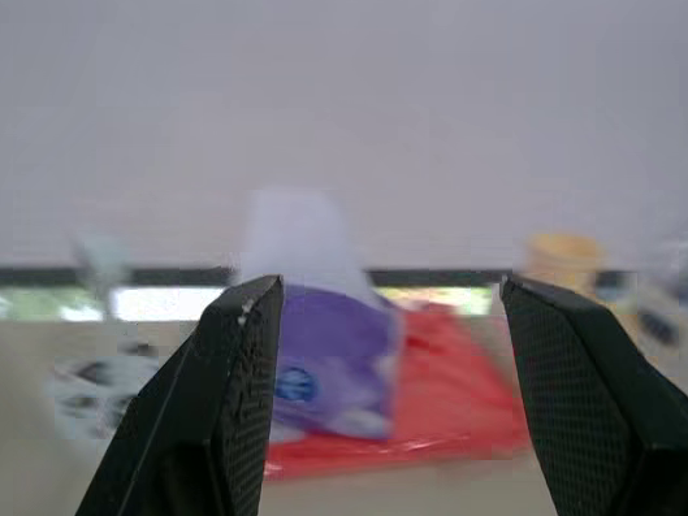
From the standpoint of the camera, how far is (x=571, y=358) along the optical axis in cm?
7.2

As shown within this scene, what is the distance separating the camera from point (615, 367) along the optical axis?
0.065 m

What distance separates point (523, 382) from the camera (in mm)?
93

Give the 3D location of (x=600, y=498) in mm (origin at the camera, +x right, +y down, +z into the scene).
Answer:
(33, 31, 65)

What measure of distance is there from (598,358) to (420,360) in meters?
0.365

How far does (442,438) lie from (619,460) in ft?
0.986

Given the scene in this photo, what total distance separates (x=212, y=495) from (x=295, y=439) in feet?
0.949

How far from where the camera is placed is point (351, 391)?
343 millimetres

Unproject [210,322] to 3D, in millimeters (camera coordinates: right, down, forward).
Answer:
(-19, 9, 74)

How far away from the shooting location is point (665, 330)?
0.406 m

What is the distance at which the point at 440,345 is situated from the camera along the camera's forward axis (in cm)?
44.9

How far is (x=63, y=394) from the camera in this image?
38.5cm

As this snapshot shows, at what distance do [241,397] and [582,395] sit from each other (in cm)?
4.6

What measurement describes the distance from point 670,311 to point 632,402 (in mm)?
409

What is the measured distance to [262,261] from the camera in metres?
0.392

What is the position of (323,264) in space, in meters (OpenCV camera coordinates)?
(-0.015, 0.005, 0.384)

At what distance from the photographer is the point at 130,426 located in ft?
0.205

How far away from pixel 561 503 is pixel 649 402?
0.082 ft
